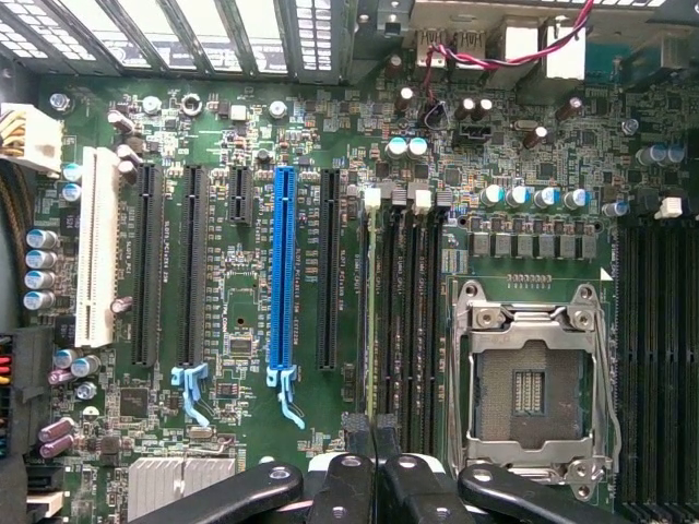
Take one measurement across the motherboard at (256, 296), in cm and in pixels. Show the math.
Real size ≈ 30.7 cm
Opposite edges: (25, 301), (681, 288)
Size in pixels = √((681 − 25)² + (301 − 288)²) = 656 px
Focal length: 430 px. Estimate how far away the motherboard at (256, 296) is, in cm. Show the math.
Distance = focal length × real size / size in pixels = 430 × 30.7 / 656 = 20.1 cm
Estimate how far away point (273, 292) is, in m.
0.194
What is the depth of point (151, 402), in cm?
19.7
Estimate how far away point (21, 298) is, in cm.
19.2
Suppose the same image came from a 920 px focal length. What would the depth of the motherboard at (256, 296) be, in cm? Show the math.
Distance = focal length × real size / size in pixels = 920 × 30.7 / 656 = 43.1 cm
